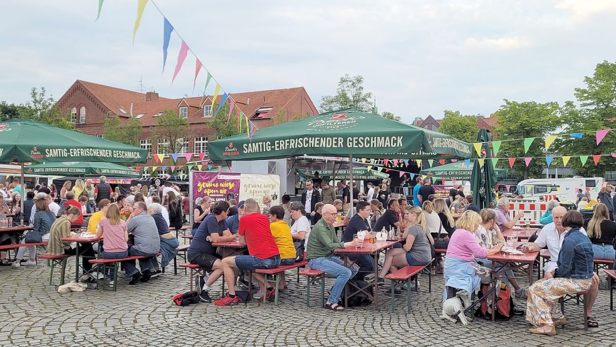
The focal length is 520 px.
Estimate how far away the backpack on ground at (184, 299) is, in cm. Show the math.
Endpoints: (173, 302), (199, 295)
Actual size ≈ 37.8 cm
Apparent size = sqrt((199 - 173)^2 + (302 - 295)^2) = 27 px
Distance from the camera = focal length * actual size / apparent size = 520 * 37.8 / 27 = 728.0 cm
